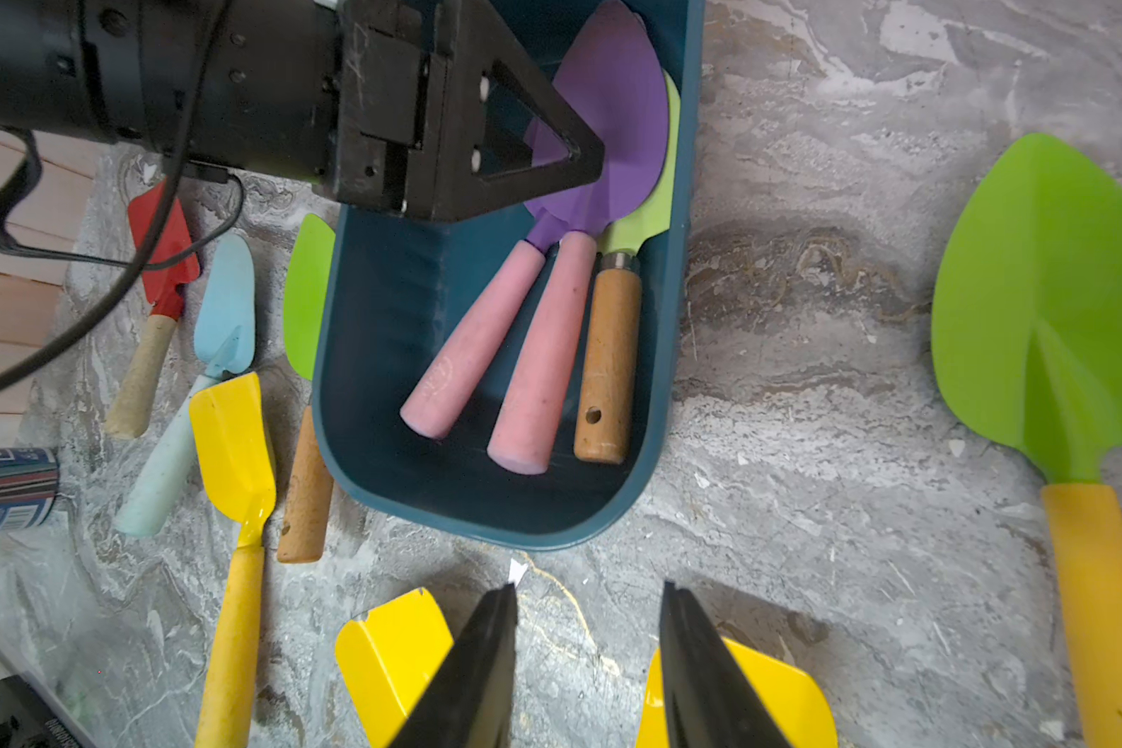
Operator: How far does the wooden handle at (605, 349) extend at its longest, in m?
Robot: Around 0.080 m long.
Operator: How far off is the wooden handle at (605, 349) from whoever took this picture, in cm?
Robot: I'd estimate 20.5 cm.
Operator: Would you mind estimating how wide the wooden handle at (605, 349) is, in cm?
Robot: My estimate is 2.2 cm.
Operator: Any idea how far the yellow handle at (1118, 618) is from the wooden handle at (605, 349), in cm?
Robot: Estimated: 17.9 cm.
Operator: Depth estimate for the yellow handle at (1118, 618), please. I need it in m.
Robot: Depth: 0.141 m.
